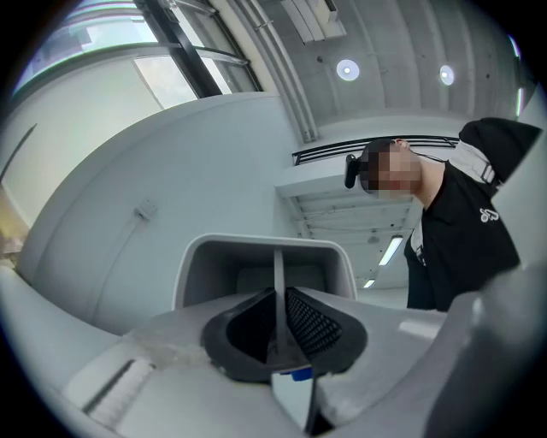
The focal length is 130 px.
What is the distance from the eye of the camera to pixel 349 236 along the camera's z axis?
231.7cm

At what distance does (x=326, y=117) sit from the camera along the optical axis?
2.738 meters

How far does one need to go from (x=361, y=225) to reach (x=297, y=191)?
1360mm

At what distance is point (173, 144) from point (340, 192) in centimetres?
187.4

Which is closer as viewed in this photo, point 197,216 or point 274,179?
point 197,216

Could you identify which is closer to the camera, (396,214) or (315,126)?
(396,214)

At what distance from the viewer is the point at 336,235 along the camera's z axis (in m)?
2.408

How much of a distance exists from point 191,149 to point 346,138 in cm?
314.6

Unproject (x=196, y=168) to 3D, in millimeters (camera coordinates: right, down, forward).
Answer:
(-495, -326, 676)

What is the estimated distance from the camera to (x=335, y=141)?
2529 mm

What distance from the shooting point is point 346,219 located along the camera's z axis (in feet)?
6.617

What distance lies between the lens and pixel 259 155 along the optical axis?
1.316m

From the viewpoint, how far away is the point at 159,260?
18.57 inches

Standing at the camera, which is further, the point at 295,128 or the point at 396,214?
the point at 295,128

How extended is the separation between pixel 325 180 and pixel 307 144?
2.182 metres

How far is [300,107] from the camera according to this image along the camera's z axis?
94.29 inches

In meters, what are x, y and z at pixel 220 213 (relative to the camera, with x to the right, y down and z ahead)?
(-0.391, -0.062, 0.833)

